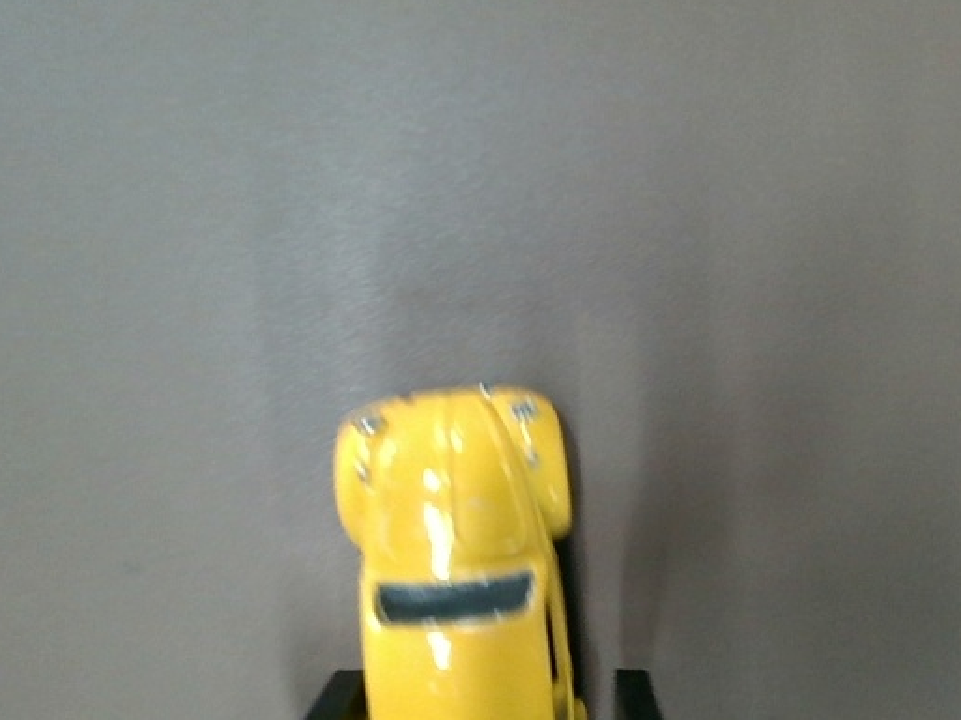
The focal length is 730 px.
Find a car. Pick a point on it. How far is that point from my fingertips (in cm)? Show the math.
Where the fingertips would meet: pixel (489, 704), depth ~ 16.4 cm
Car: pixel (464, 612), depth ~ 13.0 cm
Forward = object depth - fingertip depth = 13.0 - 16.4 = -3.4 cm
Right of the fingertips ~ -0.2 cm
Down from the fingertips ~ -3.0 cm
Total distance = sqrt(forward**2 + right**2 + down**2) = sqrt((-3.4)**2 + (-0.2)**2 + (-3.0)**2) = 4.5 cm
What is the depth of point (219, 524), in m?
0.16
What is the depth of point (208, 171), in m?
0.16
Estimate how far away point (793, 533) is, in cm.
16.3
